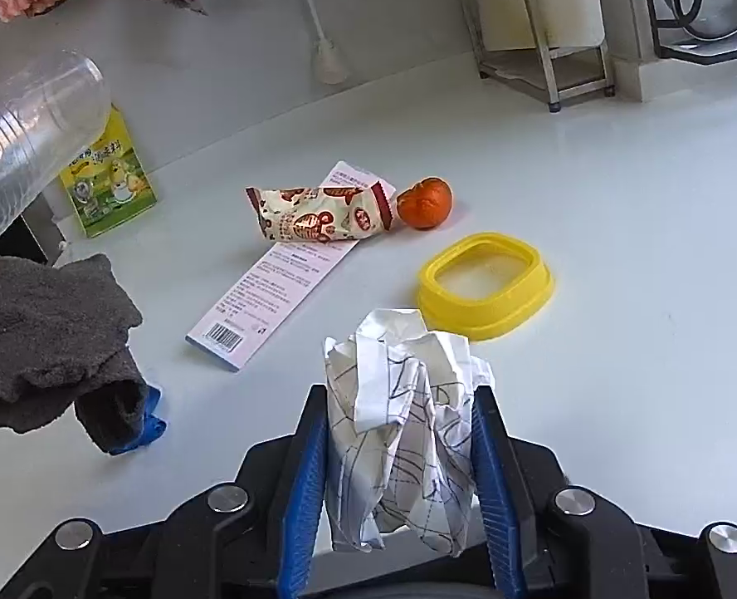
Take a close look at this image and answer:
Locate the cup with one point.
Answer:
(7,153)

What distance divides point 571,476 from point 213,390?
20.9cm

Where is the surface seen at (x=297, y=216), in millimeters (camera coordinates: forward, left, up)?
(367, 52, 60)

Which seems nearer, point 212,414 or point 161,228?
point 212,414

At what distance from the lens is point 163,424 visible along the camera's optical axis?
0.28 meters

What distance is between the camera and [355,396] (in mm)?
106

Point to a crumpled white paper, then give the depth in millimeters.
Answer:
(406, 427), 102 millimeters

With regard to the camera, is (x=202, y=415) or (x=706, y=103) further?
(x=706, y=103)

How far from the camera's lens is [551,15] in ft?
1.31

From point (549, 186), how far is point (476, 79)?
0.36 m

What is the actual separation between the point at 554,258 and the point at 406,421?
220mm

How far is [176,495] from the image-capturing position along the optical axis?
23.9 cm

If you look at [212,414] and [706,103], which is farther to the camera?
[706,103]

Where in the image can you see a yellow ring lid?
[485, 286]

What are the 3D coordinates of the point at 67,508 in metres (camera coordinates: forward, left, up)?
(0.252, 0.183, -0.126)

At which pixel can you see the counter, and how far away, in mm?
(688, 261), 247 mm

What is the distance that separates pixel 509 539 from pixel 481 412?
34 millimetres

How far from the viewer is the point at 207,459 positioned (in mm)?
252

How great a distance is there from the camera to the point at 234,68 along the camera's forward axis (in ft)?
2.02

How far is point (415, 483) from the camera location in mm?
98

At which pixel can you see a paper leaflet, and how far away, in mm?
[281,294], 340 mm

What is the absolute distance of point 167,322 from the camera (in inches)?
15.16

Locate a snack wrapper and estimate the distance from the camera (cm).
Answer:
[323, 215], 36.4 cm
